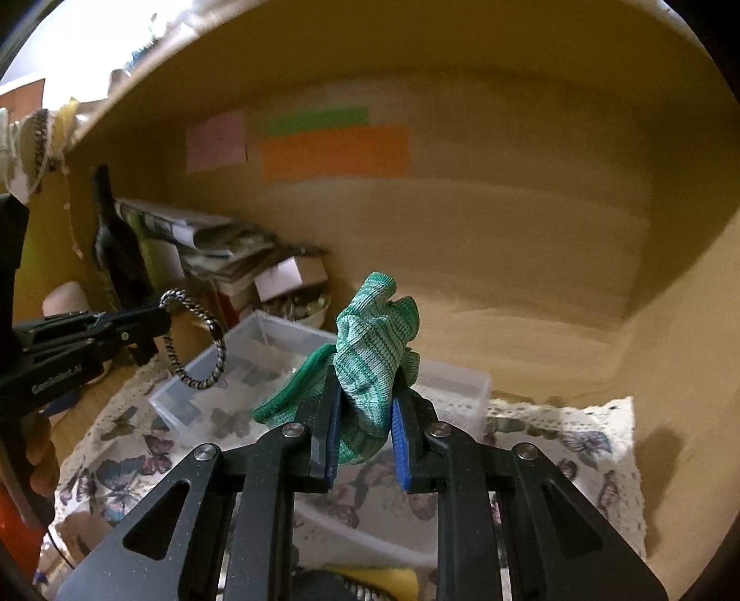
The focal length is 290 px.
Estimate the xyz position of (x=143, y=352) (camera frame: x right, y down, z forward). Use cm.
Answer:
(-29.6, 6.1, 30.0)

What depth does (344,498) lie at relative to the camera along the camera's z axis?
196mm

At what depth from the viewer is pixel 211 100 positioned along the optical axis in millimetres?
272

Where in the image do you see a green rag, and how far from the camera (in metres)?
(374, 342), 0.102 metres

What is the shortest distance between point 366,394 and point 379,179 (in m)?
0.279

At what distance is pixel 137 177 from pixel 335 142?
1.246 feet

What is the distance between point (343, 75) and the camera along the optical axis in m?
0.245

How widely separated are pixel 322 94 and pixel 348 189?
0.131 metres

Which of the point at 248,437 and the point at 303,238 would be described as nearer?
the point at 248,437

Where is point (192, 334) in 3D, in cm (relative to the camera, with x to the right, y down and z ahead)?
(-19.1, 3.0, 28.0)

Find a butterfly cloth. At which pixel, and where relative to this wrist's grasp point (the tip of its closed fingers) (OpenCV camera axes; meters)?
(578, 444), offset (0.217, 0.102, 0.073)

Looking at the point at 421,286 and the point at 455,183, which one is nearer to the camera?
the point at 455,183

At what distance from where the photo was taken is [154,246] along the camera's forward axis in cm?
31.7

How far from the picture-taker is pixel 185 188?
41.0 cm

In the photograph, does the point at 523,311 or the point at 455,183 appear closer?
the point at 455,183

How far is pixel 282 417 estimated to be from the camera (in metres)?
0.121

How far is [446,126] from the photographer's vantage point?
0.254m

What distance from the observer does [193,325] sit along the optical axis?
278mm

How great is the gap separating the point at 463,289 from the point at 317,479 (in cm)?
31.9
